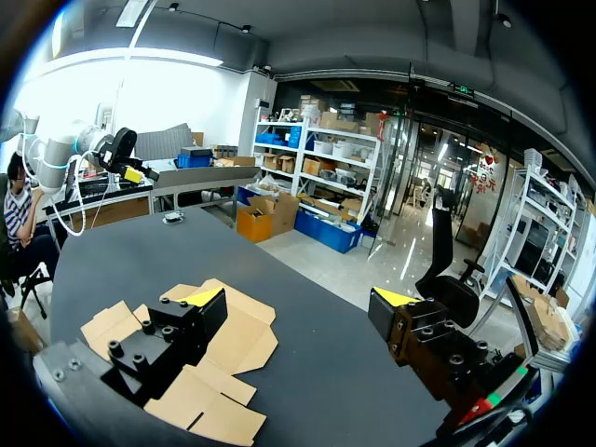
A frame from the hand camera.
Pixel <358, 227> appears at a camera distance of 237.1cm.
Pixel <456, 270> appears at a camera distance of 211.5cm.
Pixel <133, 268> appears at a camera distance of 37.6cm.
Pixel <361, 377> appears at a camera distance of 25.8cm.
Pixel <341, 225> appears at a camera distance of 232.0cm.
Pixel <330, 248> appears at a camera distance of 233.0cm.
